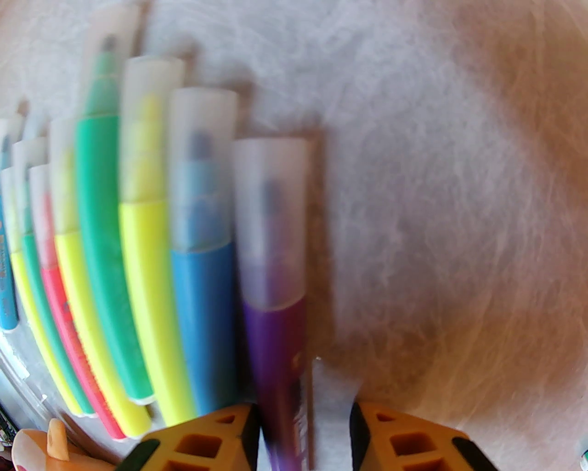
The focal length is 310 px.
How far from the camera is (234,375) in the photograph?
8.4 cm

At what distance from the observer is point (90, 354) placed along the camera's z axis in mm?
89

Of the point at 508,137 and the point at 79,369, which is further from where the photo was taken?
the point at 79,369

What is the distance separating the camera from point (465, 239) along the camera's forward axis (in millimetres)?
67

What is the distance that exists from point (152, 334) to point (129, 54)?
0.082m

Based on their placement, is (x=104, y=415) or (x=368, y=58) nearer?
(x=368, y=58)

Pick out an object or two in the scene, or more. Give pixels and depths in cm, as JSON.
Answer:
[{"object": "purple barrel", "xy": [275, 350], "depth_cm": 7.2}]

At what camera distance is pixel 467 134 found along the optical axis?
0.059m

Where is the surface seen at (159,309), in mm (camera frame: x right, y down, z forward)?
(-36, 15, 76)

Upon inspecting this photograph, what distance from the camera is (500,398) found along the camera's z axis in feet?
0.261

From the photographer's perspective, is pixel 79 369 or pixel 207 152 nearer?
pixel 207 152

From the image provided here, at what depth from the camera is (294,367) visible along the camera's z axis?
76 mm

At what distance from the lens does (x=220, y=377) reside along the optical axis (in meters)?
0.080

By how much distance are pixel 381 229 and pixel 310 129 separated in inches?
1.11

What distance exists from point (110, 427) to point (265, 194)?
13.2 centimetres

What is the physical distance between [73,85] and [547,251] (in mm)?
159

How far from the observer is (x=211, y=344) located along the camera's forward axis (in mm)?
75

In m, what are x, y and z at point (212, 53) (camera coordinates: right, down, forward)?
(-0.021, -0.050, 0.063)
